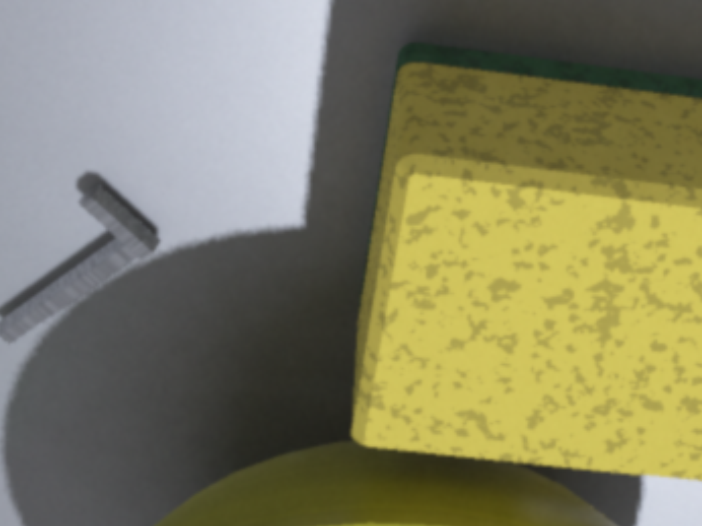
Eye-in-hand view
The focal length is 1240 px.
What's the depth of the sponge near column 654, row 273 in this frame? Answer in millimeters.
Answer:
181 mm.
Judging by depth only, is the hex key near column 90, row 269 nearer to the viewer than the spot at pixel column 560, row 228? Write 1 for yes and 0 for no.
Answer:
0
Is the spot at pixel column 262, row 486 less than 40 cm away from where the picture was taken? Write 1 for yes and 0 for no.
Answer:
1
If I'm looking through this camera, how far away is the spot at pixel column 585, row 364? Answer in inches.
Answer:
7.6 in.
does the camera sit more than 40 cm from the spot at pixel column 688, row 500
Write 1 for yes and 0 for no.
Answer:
0
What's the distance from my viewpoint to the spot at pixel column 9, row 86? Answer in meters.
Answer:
0.209 m.
